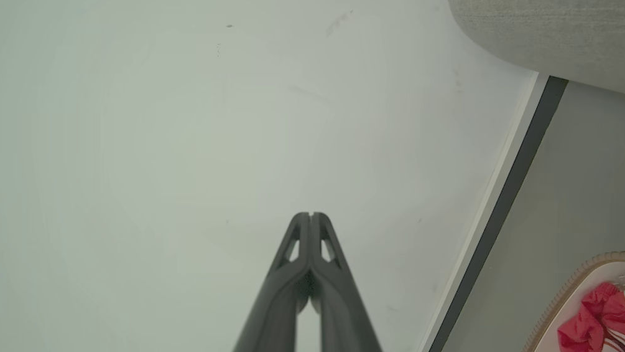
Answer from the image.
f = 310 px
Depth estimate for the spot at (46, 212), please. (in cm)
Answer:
59.2cm, roughly.
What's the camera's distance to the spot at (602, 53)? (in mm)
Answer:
Looks like 201mm.
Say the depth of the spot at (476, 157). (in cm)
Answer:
60.7cm.
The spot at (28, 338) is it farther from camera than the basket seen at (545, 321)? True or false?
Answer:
True
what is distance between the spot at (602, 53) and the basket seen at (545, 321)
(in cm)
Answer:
That's roughly 35.7cm.
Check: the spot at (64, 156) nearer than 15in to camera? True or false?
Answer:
False
